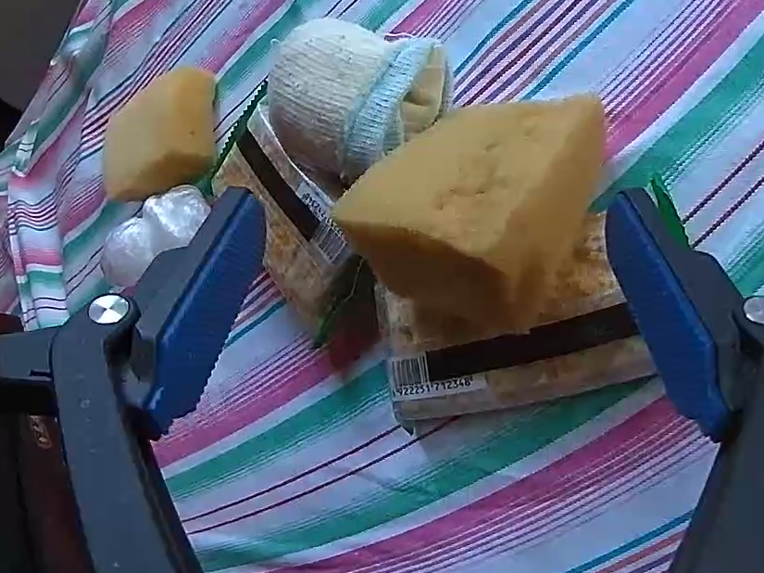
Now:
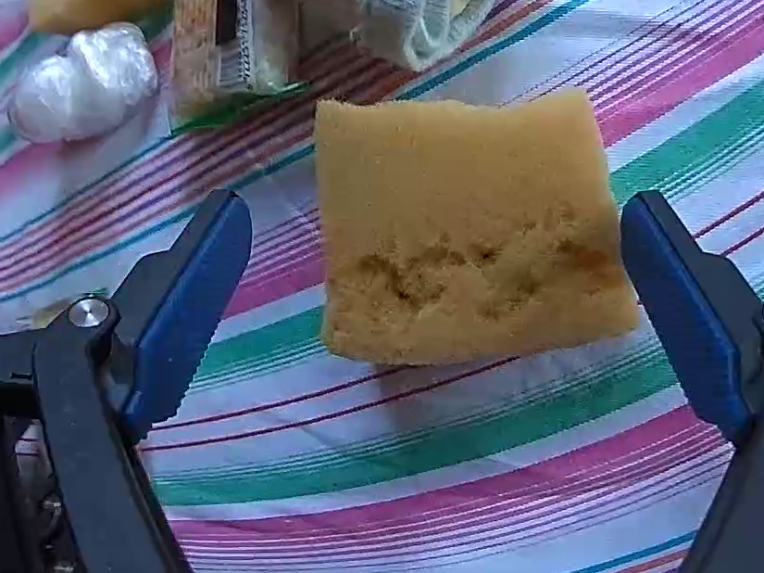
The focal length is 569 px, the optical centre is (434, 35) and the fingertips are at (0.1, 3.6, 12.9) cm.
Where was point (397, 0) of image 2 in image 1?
[362, 149]
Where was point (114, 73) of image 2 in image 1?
[182, 225]
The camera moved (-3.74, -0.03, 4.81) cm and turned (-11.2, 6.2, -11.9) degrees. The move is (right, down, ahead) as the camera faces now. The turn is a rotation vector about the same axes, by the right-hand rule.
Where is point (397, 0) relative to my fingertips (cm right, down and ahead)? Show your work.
Same point in image 1: (362, 149)
Lens distortion: small
Corrected for the turn = (362, 149) rotated by (11.2, -6.2, 11.9) degrees = (290, 14)
Shift in x = 290 - 397 = -107 px
Pixels from centre = 290 - 434 = -144 px
Depth = (focal length × move right - pixels from centre × move ahead) / shift = (569 × (-3.74) - (-144) × 4.81) / (-107) = (-2128.06 - (-692.64)) / (-107) = -1435.42 / (-107) = 13.4 cm
Right of the camera = (x - centre x) × depth / focal length = (397 - 434) × 13.4 / 569 = -0.9 cm
Down from the camera = (y - centre y) × depth / focal length = (0 - 35) × 13.4 / 569 = -0.8 cm
From the fingertips = (right, down, depth) - fingertips = (-0.9, -0.8, 13.4) - (0.1, 3.6, 12.9) = (-1.0, -4.4, 0.5) cm
If I closed now, would that point be between the fingertips? no
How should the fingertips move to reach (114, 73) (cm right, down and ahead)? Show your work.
Same point in image 1: (182, 225)
Lens distortion: too large to triangulate
Depth by eye ≈ 19.2 cm
Right of the camera ≈ -12.2 cm
Down from the camera ≈ 1.4 cm
From the fingertips = (right, down, depth) - fingertips = (-12.2, 1.4, 19.2) - (0.1, 3.6, 12.9) = (-12.3, -2.2, 6.3) cm
If I closed now, would that point be between the fingertips? no
